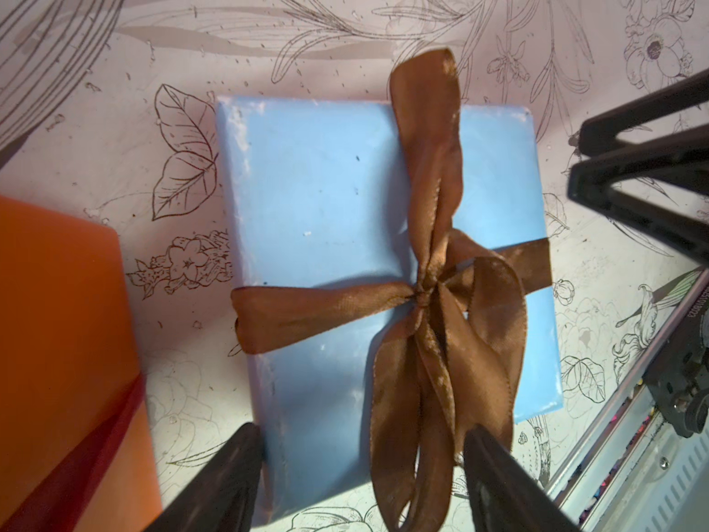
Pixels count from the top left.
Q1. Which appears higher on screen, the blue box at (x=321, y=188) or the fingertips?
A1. the blue box at (x=321, y=188)

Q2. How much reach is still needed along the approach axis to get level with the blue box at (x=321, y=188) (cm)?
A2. 4.2 cm

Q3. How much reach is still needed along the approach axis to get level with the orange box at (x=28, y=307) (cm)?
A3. 0.9 cm

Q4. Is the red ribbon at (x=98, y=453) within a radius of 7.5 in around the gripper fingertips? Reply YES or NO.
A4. YES

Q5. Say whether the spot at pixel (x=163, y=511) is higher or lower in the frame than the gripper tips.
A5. lower

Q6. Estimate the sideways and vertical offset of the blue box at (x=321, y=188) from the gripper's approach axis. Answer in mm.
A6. left by 16 mm / up by 63 mm

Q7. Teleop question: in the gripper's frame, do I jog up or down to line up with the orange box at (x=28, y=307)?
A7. up

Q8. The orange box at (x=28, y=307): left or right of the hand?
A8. left

